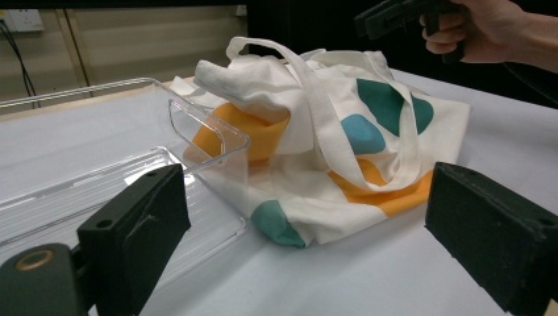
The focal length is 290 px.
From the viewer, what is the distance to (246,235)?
0.220 metres

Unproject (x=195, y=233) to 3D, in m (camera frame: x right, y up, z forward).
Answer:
(-0.056, -0.050, 0.189)

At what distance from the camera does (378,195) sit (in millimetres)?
241

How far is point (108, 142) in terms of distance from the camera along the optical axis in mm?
315

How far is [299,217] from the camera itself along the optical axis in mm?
190

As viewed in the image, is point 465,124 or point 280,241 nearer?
point 280,241

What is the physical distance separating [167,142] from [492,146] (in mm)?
397

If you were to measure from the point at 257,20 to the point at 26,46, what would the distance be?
104.2cm

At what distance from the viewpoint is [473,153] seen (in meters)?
0.346

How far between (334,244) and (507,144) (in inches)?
12.29

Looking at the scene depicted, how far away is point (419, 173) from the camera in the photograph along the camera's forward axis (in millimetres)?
256

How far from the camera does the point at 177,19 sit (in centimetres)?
153.3

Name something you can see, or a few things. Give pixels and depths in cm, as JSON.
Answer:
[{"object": "strap", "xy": [325, 100], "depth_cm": 21.9}]

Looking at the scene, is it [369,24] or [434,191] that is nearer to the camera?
[434,191]

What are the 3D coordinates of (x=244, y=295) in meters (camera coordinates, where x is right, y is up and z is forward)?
(-0.022, -0.087, 0.180)

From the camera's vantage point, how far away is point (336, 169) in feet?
0.721

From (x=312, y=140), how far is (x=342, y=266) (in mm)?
96

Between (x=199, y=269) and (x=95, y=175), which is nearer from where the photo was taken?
(x=199, y=269)
